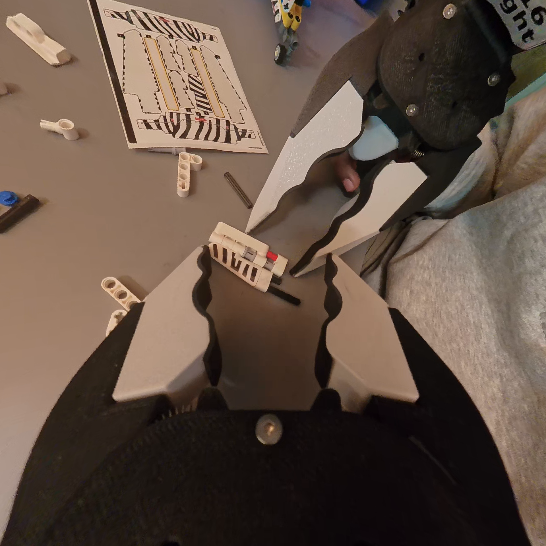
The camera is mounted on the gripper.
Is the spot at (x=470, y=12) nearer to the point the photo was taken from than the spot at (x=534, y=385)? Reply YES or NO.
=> YES
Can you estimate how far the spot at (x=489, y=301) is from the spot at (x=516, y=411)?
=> About 8 centimetres
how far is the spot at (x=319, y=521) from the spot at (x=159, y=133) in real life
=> About 20 centimetres
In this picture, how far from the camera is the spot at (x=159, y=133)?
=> About 16 centimetres
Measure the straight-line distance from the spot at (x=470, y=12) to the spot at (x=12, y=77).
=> About 25 centimetres
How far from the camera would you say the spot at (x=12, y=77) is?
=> About 14 centimetres
